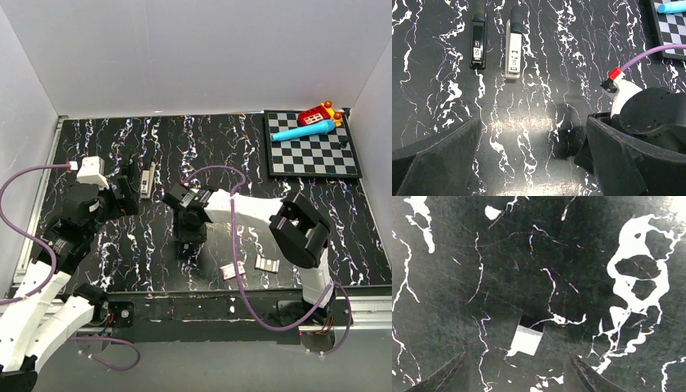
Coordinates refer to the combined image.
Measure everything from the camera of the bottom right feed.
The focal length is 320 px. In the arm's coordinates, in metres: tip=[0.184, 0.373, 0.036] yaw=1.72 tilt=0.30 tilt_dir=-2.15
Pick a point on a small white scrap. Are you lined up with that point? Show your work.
Small white scrap: pixel (527, 339)
Where the gripper would land: (523, 343)
Gap right in the picture ≈ 0.003 m
Gap up in the picture ≈ 0.004 m
Picture right, in the arm's axes = (cos(yaw), sin(yaw)) = (cos(1.72), sin(1.72)) = (-0.149, 0.989)
Picture up, in the arm's axes = (-sin(yaw), cos(yaw)) = (-0.989, -0.149)
Move = gap right × picture right + gap up × picture up = 0.003 × (-0.149, 0.989) + 0.004 × (-0.989, -0.149) = (-0.004, 0.002) m
New position = tip + move = (0.184, 0.373) + (-0.004, 0.002) = (0.180, 0.375) m
Length of the move = √((-0.004)² + 0.002²) = 0.004 m
Lined up (within 0.02 m)? 0.004 < 0.02, so yes
